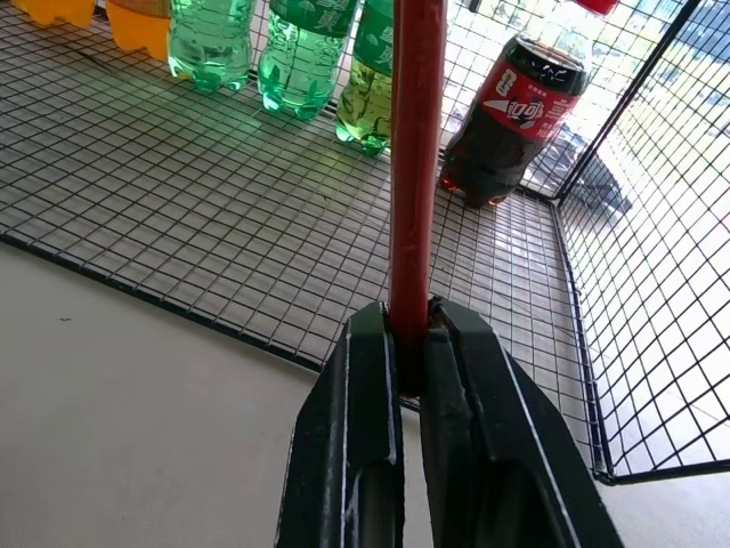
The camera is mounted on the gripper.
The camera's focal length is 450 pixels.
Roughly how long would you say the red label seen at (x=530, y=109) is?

About 5.6cm.

